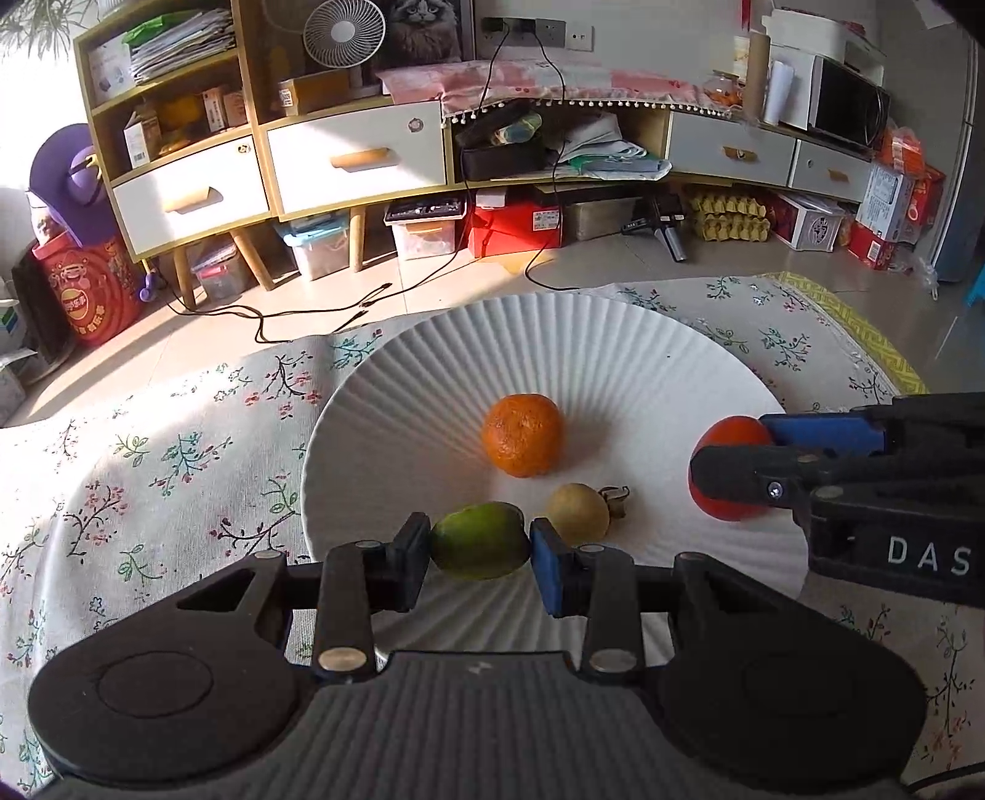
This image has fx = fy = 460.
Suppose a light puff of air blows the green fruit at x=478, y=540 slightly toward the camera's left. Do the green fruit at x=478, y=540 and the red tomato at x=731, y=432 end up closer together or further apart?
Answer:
Further apart.
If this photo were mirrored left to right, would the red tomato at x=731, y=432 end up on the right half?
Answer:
No.
